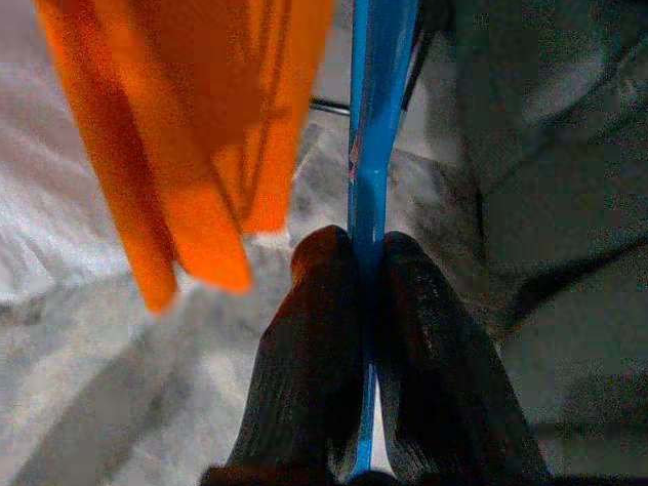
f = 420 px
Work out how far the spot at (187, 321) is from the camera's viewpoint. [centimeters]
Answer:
69.8 cm
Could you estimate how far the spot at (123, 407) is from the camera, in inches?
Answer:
25.1 in
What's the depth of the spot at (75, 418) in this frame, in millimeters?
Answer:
623 mm
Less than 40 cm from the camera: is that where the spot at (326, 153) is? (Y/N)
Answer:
N
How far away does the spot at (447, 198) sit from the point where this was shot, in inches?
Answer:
35.1 in
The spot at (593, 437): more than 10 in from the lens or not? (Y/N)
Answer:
Y
